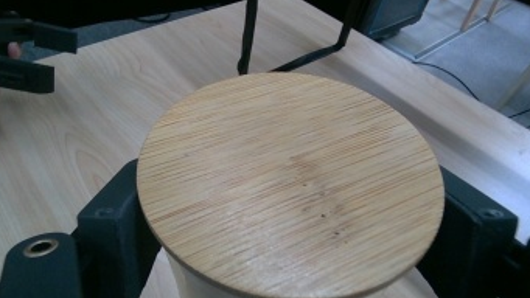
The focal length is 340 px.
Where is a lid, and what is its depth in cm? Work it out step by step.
Pixel: (291, 182)
Edge pixels: (137, 188), (443, 188)
Apparent size = 443 - 137 = 306 px
Physical size: about 6.5 cm
Depth = focal length * physical size / apparent size = 340 * 6.5 / 306 = 7.2 cm
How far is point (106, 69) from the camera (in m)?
0.412
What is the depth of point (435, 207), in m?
0.069
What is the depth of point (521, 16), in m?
2.226
